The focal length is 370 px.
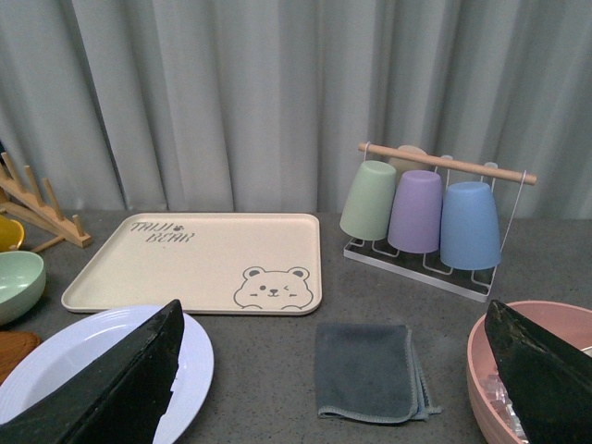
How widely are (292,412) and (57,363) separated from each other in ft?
0.89

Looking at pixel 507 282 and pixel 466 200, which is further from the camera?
pixel 507 282

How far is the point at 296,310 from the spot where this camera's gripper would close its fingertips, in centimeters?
42.7

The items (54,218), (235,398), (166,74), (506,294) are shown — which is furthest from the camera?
(54,218)

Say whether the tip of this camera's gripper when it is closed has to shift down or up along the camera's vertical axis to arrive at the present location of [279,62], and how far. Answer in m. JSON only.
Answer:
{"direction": "up", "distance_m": 0.295}

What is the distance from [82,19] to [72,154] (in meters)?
0.26

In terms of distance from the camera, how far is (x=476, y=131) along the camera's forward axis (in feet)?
2.26

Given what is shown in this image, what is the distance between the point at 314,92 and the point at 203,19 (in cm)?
21.6

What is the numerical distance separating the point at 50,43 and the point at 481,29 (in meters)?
0.72

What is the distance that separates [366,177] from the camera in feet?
1.82

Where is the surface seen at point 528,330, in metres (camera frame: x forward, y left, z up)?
(0.085, -0.054, -0.024)

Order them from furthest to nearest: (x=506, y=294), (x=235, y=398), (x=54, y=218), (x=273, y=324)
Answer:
1. (x=54, y=218)
2. (x=506, y=294)
3. (x=273, y=324)
4. (x=235, y=398)

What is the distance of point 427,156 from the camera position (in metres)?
0.57

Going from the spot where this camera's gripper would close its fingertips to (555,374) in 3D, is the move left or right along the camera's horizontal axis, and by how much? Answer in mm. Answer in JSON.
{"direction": "right", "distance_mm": 46}

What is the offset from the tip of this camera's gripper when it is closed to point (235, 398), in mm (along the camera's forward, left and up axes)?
(306, 76, -168)

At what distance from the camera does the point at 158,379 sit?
0.09m

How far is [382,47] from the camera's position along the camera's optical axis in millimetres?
627

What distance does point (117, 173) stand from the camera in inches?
29.93

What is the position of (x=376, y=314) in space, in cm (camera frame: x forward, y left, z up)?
(51.6, -11.3, -12.4)

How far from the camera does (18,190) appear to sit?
0.71 m

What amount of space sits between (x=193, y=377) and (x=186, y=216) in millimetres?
422

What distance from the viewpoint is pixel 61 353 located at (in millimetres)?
423

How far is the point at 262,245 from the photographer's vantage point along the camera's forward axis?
2.203 feet

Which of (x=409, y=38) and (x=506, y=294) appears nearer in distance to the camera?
(x=506, y=294)

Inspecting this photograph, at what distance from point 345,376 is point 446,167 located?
337mm

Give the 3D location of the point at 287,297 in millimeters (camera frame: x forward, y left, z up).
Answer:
(545, 14, -105)
